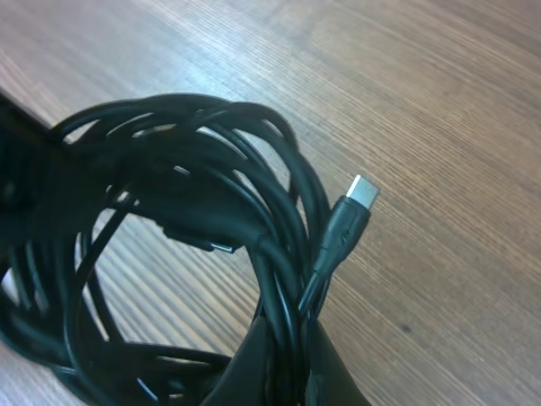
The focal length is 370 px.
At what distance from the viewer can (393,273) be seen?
0.819ft

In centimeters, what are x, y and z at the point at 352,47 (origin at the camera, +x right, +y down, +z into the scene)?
(6.9, -13.1, 30.5)

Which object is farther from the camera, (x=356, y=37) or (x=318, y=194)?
(x=356, y=37)

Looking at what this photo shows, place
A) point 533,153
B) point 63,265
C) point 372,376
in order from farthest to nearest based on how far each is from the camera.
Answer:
1. point 533,153
2. point 372,376
3. point 63,265

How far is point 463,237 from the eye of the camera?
24.8 centimetres

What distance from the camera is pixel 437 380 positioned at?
0.745 ft

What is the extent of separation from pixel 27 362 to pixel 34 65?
26.4cm

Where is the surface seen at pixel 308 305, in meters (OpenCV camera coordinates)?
(0.010, 0.027, 0.096)

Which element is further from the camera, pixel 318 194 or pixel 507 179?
pixel 507 179

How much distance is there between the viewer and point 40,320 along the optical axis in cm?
11.0

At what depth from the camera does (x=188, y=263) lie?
277mm

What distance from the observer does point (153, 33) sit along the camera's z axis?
34.4cm

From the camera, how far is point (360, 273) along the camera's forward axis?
9.98 inches

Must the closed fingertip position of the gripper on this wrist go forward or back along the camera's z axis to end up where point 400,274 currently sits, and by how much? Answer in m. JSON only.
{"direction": "forward", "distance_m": 0.154}

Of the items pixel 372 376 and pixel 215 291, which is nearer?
pixel 372 376

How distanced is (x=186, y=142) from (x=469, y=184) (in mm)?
226

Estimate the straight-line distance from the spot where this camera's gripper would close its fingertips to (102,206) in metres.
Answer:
0.06

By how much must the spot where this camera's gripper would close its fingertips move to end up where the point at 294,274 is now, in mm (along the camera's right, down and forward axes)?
(2, -15, 3)

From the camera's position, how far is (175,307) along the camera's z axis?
270 millimetres

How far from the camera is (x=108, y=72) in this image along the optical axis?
340mm

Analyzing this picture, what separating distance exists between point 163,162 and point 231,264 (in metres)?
0.17

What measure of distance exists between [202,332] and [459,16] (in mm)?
325

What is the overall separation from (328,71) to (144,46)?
172 millimetres

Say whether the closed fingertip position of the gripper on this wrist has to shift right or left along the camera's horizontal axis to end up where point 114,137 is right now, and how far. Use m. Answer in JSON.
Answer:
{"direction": "left", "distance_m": 0.049}

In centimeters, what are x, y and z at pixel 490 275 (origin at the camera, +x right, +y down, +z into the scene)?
(14.9, 4.9, 23.8)

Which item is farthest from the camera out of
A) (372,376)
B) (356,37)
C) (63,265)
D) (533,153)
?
(356,37)

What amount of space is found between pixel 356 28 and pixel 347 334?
248 mm
